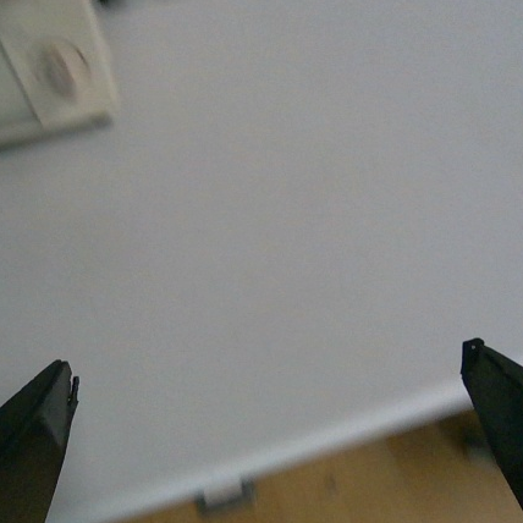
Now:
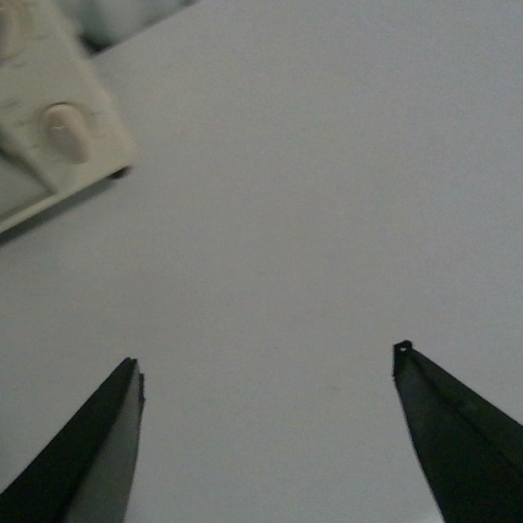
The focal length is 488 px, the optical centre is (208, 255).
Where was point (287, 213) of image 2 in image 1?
[278, 245]
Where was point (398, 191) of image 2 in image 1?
[374, 251]
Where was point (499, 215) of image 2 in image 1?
[448, 291]
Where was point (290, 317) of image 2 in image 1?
[256, 328]
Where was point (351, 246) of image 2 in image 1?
[322, 285]
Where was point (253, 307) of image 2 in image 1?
[228, 313]
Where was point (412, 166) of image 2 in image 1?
[390, 234]
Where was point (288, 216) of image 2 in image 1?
[278, 248]
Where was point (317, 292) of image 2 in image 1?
[283, 314]
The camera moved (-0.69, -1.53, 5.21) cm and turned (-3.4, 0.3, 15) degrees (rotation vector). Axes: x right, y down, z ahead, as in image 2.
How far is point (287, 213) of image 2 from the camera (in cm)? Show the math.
In image 1: (278, 245)
Lens distortion: small
Without the rotation = (278, 245) rotated by (3.4, -0.3, -15) degrees = (267, 199)
Shift in x = 267 - 287 = -20 px
Pixels from centre = 267 - 208 = 59 px
Depth = (focal length × move right - pixels from centre × move ahead) / shift = (488 × (-0.69) - 59 × 5.21) / (-20) = (-336.72 - 307.39) / (-20) = -644.11 / (-20) = 32.2 cm
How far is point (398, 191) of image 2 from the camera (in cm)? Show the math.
In image 1: (374, 251)
Lens distortion: small
Without the rotation = (374, 251) rotated by (3.4, -0.3, -15) degrees = (361, 180)
Shift in x = 361 - 398 = -37 px
Pixels from centre = 361 - 208 = 153 px
Depth = (focal length × move right - pixels from centre × move ahead) / shift = (488 × (-0.69) - 153 × 5.21) / (-37) = (-336.72 - 797.13) / (-37) = -1133.85 / (-37) = 30.6 cm
